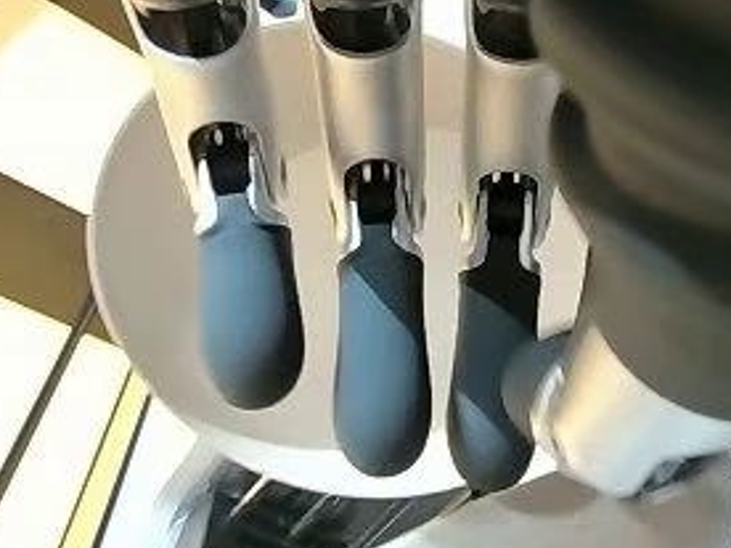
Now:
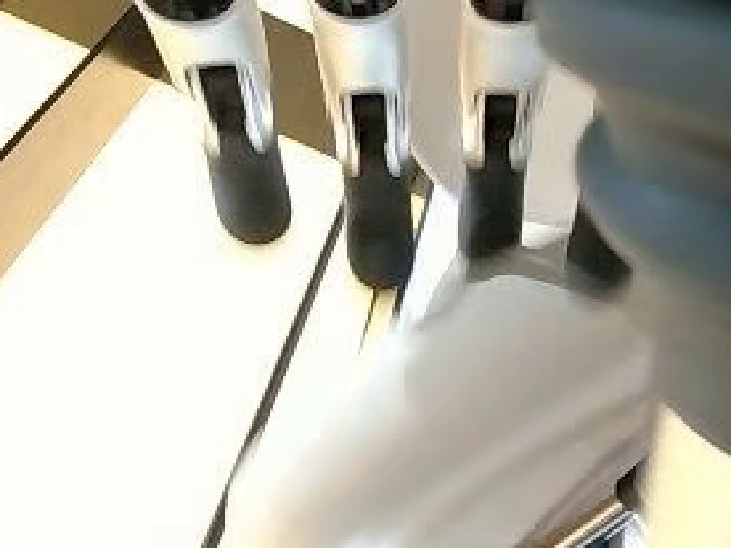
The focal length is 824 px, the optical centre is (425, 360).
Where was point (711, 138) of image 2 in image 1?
on the gripper
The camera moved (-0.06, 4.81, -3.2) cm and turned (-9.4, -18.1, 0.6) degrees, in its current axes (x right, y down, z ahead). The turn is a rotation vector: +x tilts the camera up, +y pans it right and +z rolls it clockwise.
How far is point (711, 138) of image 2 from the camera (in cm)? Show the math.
Same point in image 1: it moves with the camera, so can't triangulate
Depth by eye: about 6.0 cm
